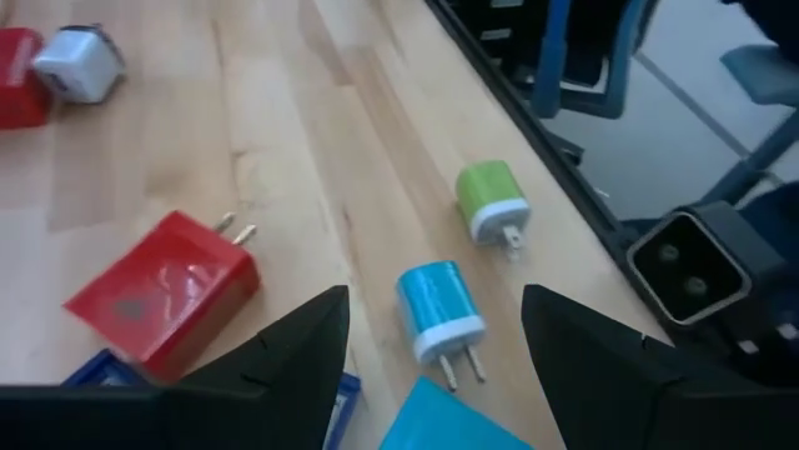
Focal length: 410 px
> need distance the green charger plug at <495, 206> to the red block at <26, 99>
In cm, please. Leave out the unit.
25.5
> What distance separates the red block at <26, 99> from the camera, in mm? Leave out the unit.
216
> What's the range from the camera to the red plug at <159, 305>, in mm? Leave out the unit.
152
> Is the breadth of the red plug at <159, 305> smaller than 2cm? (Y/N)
N
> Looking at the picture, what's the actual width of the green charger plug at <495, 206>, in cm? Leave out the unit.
3.1
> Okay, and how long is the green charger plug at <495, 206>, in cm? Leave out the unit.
5.3
